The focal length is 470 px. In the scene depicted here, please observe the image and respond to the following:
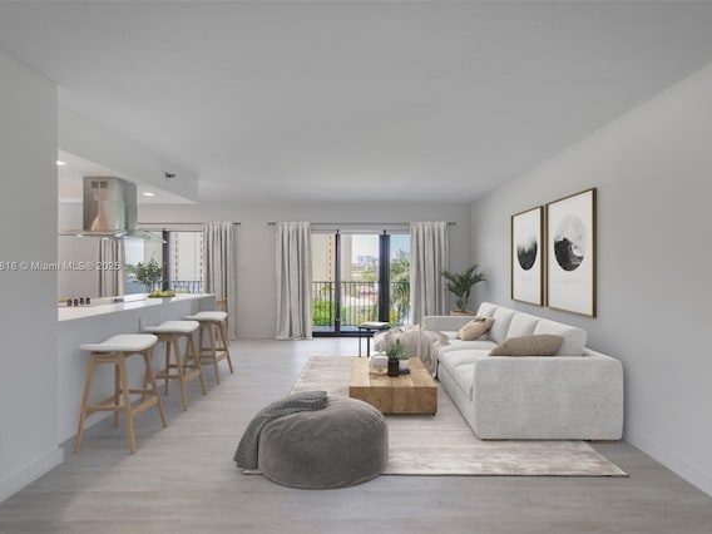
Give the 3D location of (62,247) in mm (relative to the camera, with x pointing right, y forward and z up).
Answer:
(-5137, 8244, 340)

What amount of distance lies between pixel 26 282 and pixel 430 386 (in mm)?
3041

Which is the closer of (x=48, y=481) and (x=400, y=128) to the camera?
(x=48, y=481)

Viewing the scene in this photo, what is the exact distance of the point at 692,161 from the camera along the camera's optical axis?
9.33 feet

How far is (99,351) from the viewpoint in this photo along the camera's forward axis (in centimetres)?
348

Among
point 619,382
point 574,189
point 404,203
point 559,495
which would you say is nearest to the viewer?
point 559,495

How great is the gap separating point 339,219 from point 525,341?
5.36 metres

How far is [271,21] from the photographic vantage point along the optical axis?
7.42ft

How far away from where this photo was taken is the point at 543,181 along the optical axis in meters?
5.20

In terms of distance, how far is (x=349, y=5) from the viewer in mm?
2112

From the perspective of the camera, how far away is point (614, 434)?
11.3ft

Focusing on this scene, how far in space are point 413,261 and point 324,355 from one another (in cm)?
262

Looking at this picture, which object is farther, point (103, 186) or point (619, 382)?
point (103, 186)

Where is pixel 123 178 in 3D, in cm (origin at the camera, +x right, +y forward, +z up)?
(-232, 470, 88)

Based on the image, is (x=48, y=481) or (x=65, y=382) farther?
(x=65, y=382)

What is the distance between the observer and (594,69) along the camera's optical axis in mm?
2749

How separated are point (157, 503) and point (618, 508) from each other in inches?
100.0

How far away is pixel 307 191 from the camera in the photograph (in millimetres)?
7122

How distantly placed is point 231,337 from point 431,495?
6365 millimetres

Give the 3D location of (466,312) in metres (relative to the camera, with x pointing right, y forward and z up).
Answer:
(1.77, 7.45, -0.73)

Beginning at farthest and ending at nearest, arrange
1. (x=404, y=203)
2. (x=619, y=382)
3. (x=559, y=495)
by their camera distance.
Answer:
(x=404, y=203) → (x=619, y=382) → (x=559, y=495)

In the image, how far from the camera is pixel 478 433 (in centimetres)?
350

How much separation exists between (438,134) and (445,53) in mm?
1583
